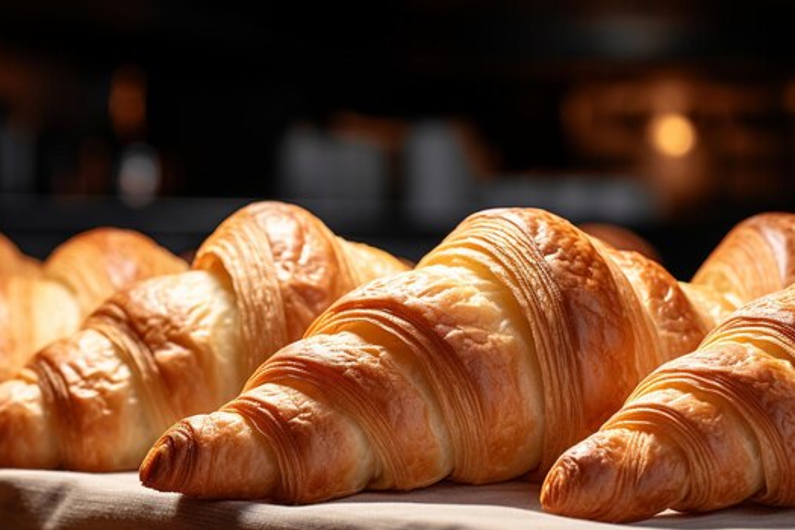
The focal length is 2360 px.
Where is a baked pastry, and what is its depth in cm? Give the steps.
Pixel: (445, 368)
Endpoints: (146, 482), (704, 286)
Apparent span = √((704 - 146)² + (482 - 286)²) = 591 px
Actual span ≈ 14.2 cm
Depth = focal length · actual span / apparent span = 2360 · 14.2 / 591 = 56.7 cm
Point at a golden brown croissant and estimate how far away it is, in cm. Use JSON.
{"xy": [152, 353], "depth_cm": 62.5}
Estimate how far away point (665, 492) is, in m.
0.53
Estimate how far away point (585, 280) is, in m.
0.57
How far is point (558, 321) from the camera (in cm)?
56.6
